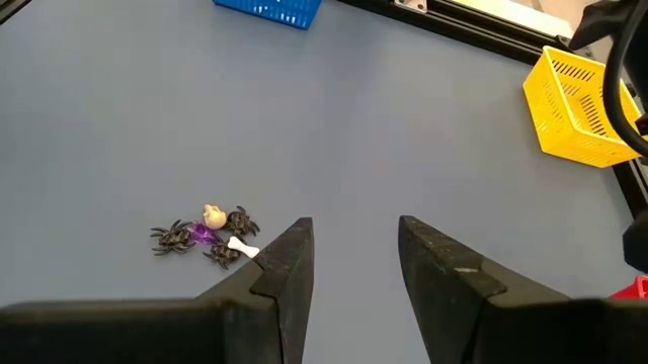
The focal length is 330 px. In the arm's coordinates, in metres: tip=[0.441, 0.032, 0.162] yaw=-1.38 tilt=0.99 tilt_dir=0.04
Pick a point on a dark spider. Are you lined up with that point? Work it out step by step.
Dark spider: at (239, 223)
Going straight down, the gripper lands at: (288, 330)
Offset right in the image ≈ -0.046 m
Offset up in the image ≈ 0.077 m
Image right, in the arm's axes = (cos(yaw), sin(yaw)) = (cos(-1.38), sin(-1.38)) = (0.190, -0.982)
Image up, in the arm's axes = (-sin(yaw), cos(yaw)) = (0.982, 0.190)
Move = offset right × image right + offset up × image up = -0.046 × (0.190, -0.982) + 0.077 × (0.982, 0.190) = (0.067, 0.060) m
Target = tip + move = (0.441, 0.032) + (0.067, 0.060) = (0.508, 0.092) m
Length of the move = √(0.067² + 0.060²) = 0.090 m
Lined up (within 0.02 m)? 0.090 ≥ 0.02, so no
